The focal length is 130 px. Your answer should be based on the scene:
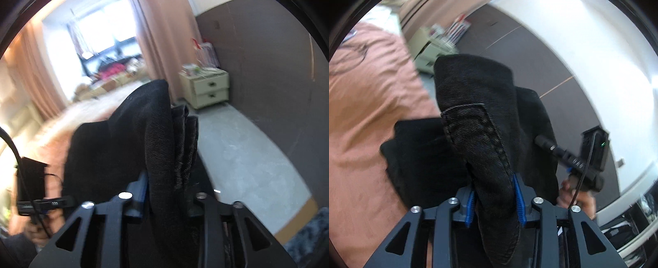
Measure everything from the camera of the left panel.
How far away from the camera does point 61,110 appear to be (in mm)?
1407

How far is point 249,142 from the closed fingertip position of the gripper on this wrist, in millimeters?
972

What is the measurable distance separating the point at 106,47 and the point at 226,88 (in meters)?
2.207

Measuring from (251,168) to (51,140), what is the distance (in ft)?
5.035

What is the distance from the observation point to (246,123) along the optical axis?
100.8 centimetres

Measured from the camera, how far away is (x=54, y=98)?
1251 mm

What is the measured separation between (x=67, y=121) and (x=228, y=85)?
1.662 meters

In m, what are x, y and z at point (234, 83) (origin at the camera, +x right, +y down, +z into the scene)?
(0.678, -0.543, 1.021)

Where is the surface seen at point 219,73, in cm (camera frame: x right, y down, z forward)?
(56.6, -67.4, 108.7)

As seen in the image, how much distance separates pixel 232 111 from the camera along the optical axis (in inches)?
47.64

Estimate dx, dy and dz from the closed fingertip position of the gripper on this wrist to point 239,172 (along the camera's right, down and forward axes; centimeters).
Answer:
(47.1, 15.5, 56.4)

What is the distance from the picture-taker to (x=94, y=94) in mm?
1507

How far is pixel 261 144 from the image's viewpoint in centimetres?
79.6

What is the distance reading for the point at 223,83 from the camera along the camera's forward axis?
3.732ft

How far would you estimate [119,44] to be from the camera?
1.867 metres

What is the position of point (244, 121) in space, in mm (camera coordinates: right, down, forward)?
(758, -180, 1038)

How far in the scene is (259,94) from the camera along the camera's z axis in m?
0.750

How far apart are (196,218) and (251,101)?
1150mm

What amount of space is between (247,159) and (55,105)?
219.9cm

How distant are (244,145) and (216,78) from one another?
691mm

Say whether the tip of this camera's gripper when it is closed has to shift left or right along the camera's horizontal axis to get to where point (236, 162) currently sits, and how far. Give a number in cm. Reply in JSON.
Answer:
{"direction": "right", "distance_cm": 48.2}
